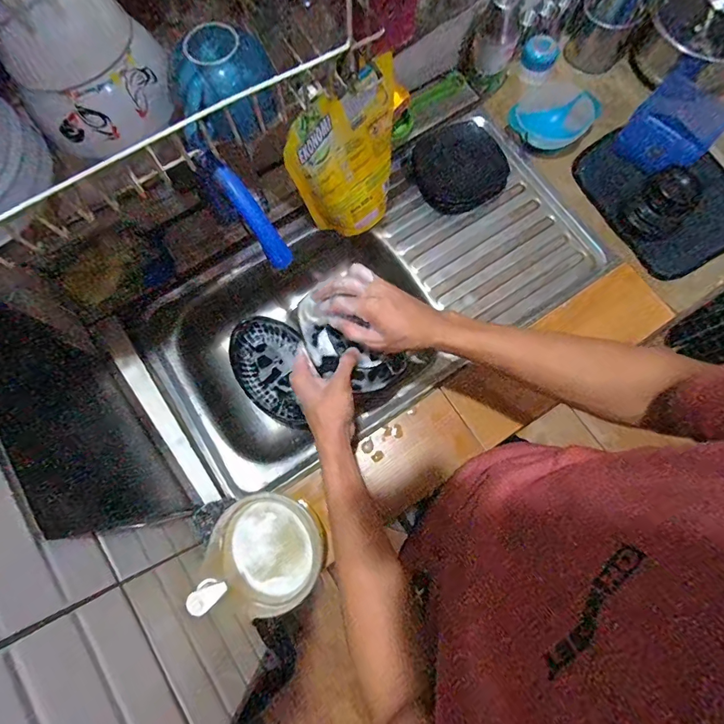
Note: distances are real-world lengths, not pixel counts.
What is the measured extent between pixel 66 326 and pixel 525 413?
670 mm

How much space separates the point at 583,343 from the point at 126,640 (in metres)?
0.513

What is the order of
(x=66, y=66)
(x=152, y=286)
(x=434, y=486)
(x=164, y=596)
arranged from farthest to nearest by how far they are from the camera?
1. (x=152, y=286)
2. (x=434, y=486)
3. (x=164, y=596)
4. (x=66, y=66)

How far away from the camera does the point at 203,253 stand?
705 millimetres

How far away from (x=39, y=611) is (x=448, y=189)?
749mm

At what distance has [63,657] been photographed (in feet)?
0.952

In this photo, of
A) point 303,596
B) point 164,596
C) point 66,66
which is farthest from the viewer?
point 303,596

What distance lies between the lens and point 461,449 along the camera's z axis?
24.36 inches

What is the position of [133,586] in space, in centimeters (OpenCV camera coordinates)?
(-22.0, 21.7, 39.7)

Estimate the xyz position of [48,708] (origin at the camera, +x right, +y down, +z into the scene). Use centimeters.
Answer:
(-20.0, 22.0, 26.2)

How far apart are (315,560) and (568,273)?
0.594 metres

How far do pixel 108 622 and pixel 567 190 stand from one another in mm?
856

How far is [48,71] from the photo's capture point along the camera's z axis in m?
0.337

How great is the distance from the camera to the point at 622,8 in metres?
0.689

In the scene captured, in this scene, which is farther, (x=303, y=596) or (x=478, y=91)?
(x=478, y=91)

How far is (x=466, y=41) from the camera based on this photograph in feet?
2.292

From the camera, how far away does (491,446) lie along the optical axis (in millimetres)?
614

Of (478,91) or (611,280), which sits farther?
(478,91)

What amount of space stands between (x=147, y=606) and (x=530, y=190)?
31.78 inches

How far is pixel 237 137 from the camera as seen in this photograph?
62.8 cm

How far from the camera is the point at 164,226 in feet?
2.162

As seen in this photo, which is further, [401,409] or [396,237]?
[396,237]

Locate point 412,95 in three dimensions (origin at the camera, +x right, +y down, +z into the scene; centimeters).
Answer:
(9.6, -50.9, 78.6)
